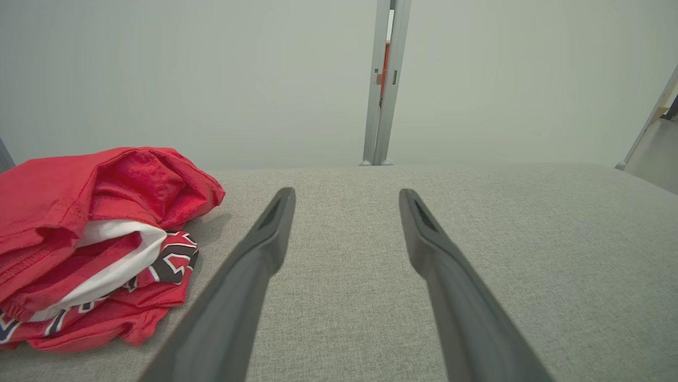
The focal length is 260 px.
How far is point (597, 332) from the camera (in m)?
0.21
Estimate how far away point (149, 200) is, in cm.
22.4
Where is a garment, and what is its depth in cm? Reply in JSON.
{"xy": [79, 233], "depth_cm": 15.4}
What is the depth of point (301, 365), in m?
0.18
